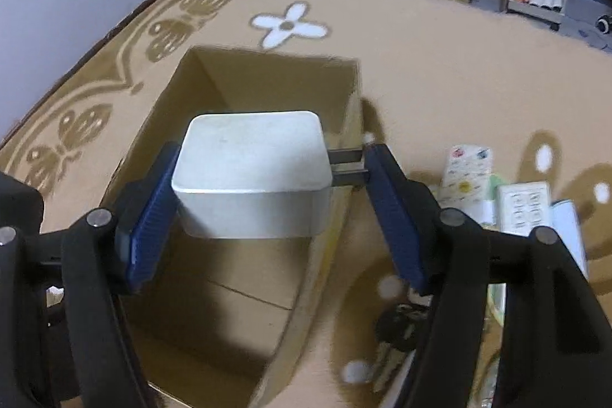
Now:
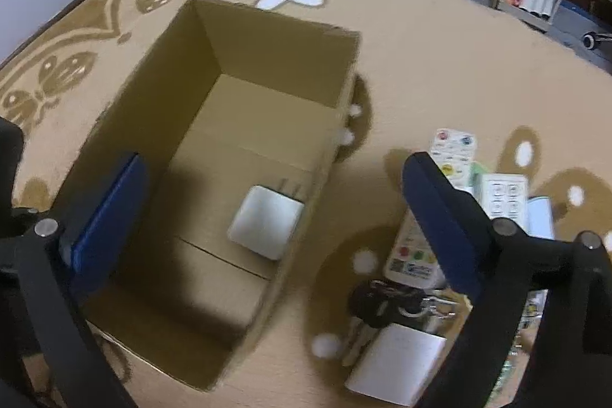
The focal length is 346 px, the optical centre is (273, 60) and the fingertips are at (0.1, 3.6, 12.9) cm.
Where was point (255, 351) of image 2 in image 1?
[290, 384]
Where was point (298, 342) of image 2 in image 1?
[329, 371]
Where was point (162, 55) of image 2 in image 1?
[169, 107]
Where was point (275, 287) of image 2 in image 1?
[297, 317]
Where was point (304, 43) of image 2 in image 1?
[305, 77]
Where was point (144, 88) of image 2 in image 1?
[154, 139]
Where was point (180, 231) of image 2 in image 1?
[208, 273]
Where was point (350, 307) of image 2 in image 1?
[377, 332]
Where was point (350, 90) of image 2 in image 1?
[357, 117]
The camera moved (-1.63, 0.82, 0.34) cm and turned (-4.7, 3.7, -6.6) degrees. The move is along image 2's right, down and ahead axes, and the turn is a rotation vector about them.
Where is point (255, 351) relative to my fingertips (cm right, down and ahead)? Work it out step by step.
In image 1: (290, 384)
Lens distortion: too large to triangulate
Depth by eye ≈ 19.5 cm
Right of the camera ≈ -1.4 cm
Down from the camera ≈ 22.4 cm
From the fingertips = (right, down, depth) - fingertips = (-1.4, 22.4, 19.5) - (0.1, 3.6, 12.9) = (-1.5, 18.8, 6.6) cm
Between the fingers? no
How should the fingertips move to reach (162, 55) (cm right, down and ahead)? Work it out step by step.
In image 1: (169, 107)
Lens distortion: small
With the camera's turn undone = (169, 107) rotated by (4.7, -3.7, 6.6) degrees = (142, 65)
Shift in x = 142 - 162 = -20 px
Pixels from centre = 142 - 273 = -131 px
Depth = (focal length × move right - pixels from centre × move ahead) / shift = (346 × (-1.63) - (-131) × 0.34) / (-20) = (-563.98 - (-44.54)) / (-20) = -519.44 / (-20) = 26.0 cm
Right of the camera ≈ -8.7 cm
Down from the camera ≈ -0.4 cm
From the fingertips = (right, down, depth) - fingertips = (-8.7, -0.4, 26.0) - (0.1, 3.6, 12.9) = (-8.8, -4.0, 13.1) cm
Between the fingers? no
